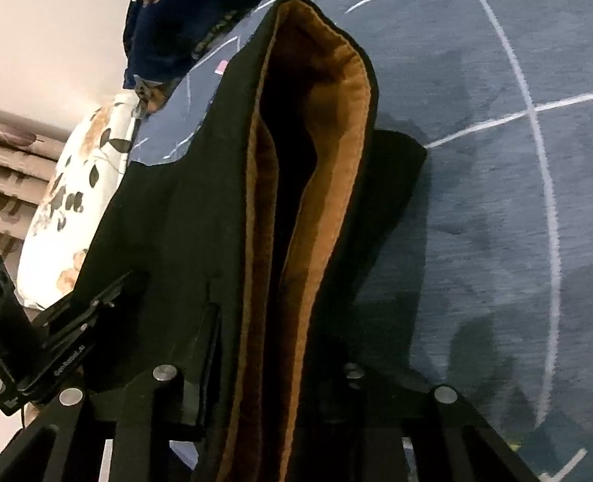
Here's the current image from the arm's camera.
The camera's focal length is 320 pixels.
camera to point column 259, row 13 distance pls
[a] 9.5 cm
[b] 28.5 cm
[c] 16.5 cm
b
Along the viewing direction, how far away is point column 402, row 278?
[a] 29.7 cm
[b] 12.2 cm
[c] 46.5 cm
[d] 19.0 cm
b
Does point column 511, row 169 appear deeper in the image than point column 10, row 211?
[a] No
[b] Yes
a
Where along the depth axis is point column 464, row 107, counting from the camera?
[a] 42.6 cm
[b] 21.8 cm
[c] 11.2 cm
c
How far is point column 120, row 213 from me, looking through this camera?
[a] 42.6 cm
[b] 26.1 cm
b
